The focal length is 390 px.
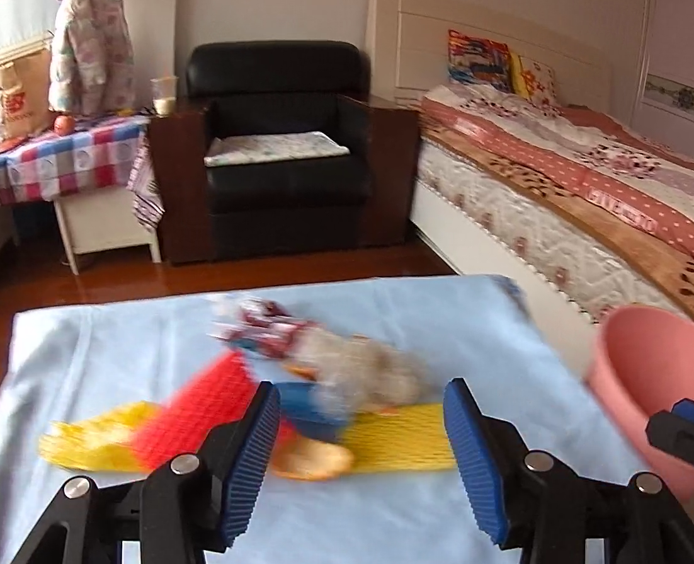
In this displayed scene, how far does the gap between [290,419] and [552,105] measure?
7.183ft

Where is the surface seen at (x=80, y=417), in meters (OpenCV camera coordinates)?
(-0.212, 0.104, 0.240)

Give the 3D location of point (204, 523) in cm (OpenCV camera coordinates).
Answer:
(-2.9, 4.8, 6.3)

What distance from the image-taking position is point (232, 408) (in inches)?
8.21

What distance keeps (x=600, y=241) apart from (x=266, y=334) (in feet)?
2.289

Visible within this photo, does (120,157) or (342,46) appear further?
(342,46)

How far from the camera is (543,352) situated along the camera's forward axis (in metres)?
0.324

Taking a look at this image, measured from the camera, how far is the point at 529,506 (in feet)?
0.215

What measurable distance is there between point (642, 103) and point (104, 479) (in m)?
3.598

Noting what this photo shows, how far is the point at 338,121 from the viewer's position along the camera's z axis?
1.580 meters

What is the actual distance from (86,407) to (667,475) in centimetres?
47.2

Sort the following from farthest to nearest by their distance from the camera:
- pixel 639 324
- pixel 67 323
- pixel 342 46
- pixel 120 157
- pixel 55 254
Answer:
1. pixel 342 46
2. pixel 55 254
3. pixel 120 157
4. pixel 639 324
5. pixel 67 323

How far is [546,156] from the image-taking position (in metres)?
0.856

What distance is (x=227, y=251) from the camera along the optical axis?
131.9cm

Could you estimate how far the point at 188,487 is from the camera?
0.228 ft

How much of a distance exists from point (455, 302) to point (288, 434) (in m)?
0.223

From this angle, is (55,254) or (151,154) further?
(55,254)

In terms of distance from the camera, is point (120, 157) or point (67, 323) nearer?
point (67, 323)

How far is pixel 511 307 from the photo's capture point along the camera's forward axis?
371 mm

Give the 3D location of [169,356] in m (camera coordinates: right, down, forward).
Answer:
(-0.153, 0.063, 0.306)

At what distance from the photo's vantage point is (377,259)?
1436mm

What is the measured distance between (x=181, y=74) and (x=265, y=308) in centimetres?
172.2

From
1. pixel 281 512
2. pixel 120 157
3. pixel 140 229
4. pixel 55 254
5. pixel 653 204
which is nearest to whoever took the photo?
pixel 281 512
